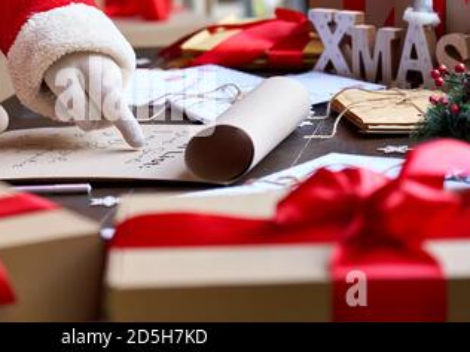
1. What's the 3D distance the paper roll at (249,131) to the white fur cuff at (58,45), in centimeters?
24.7
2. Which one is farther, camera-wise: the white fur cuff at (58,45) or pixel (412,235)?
white fur cuff at (58,45)
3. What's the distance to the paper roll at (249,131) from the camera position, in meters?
2.047
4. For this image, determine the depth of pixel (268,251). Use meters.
1.726
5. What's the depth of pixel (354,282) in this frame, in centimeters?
168.7
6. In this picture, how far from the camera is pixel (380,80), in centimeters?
246.3
